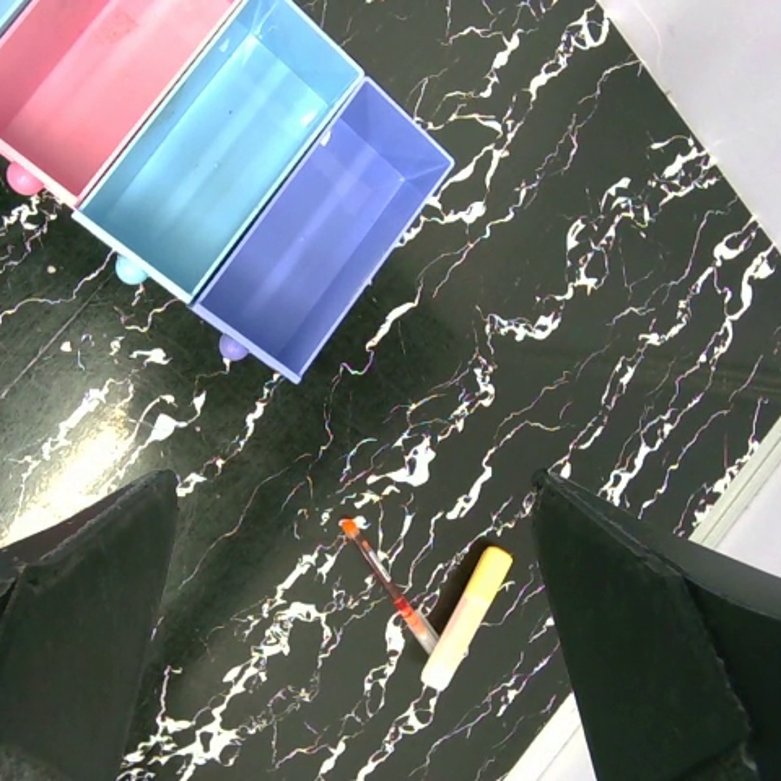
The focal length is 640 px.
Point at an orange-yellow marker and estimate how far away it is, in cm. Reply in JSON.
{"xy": [488, 576], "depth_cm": 49.8}
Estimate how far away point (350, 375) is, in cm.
46.3
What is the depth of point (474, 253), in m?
0.48
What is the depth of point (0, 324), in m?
0.39
